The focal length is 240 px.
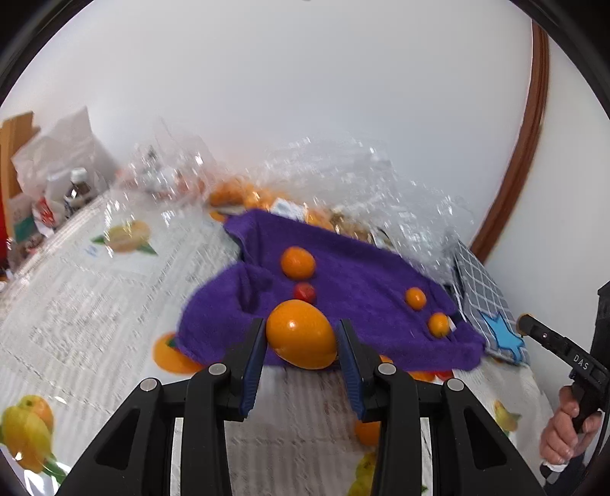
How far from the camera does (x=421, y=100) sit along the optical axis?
0.40m

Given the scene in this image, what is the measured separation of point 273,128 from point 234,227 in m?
0.27

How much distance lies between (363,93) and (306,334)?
50.6 centimetres

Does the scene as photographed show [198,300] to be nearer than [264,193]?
Yes

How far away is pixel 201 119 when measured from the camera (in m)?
0.38

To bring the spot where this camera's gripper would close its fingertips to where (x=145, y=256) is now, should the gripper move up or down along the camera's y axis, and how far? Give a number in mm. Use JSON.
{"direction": "up", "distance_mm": 43}

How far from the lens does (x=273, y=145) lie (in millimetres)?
436

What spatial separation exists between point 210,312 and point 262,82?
1.464 ft

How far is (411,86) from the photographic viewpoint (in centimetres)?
38.0

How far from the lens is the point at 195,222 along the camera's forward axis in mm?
306

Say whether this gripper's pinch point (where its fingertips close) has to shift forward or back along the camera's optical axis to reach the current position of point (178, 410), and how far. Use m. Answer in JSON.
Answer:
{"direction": "back", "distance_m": 0.068}

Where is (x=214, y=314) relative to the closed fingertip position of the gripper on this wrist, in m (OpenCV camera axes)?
(-0.061, 0.000, 0.026)

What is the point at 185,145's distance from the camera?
278mm

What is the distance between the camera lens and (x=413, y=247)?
41.7 cm

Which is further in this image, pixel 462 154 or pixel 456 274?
pixel 462 154

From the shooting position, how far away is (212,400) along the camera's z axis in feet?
0.20

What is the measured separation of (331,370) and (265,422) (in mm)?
79

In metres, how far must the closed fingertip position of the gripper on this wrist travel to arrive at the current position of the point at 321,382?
0.08

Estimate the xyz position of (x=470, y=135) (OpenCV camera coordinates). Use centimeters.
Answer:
(47.0, -36.0, 44.9)

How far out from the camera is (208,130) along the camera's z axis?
0.40 metres

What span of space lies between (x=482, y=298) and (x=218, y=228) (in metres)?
0.55

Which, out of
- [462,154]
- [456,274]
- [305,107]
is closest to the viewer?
[305,107]

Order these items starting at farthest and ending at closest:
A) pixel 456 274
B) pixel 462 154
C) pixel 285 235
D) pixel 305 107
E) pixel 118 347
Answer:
pixel 462 154 → pixel 456 274 → pixel 305 107 → pixel 285 235 → pixel 118 347

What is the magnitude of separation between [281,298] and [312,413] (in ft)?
0.40

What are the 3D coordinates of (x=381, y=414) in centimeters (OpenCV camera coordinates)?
(2.8, 5.2, 6.6)

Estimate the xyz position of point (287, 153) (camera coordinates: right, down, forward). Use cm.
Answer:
(-2.6, -20.9, 40.3)

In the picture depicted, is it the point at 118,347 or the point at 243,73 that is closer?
the point at 118,347
